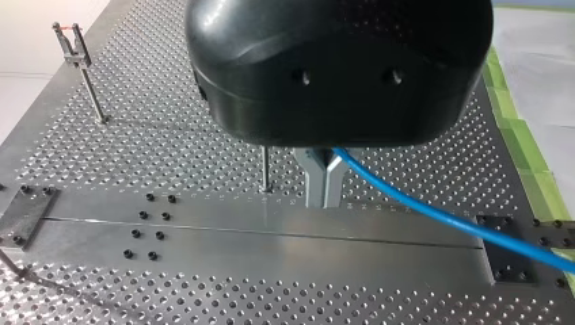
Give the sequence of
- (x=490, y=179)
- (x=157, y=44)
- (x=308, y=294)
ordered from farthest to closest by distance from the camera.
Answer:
(x=157, y=44) > (x=490, y=179) > (x=308, y=294)

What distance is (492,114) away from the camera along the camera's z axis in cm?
71.4

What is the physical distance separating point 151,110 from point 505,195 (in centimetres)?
56.9

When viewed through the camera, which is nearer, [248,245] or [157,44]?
[248,245]

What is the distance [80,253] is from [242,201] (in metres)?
0.211

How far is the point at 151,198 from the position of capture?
57.2 cm

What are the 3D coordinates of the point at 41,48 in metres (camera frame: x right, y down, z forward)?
(-1.027, -0.509, 1.702)

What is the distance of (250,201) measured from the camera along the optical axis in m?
0.575

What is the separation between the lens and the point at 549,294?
49.0cm

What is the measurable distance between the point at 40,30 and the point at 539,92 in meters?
1.746

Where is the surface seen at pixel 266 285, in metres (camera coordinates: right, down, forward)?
(-0.029, 0.135, 0.491)

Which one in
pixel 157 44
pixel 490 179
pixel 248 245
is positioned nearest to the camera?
pixel 248 245

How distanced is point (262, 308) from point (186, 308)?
0.086 meters

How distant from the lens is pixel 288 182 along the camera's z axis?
60.1 centimetres

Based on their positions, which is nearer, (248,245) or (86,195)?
(248,245)

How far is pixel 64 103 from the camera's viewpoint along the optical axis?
0.702 m

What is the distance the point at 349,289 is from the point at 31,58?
1.822 m

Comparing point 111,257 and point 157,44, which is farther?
point 157,44

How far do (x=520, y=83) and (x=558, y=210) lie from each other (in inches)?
12.36

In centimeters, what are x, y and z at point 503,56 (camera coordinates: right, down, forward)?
(43.6, -23.7, 84.8)

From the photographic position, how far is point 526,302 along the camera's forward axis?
48.3cm

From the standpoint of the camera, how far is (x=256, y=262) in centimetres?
51.1

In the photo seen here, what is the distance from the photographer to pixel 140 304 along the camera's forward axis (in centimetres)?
47.2
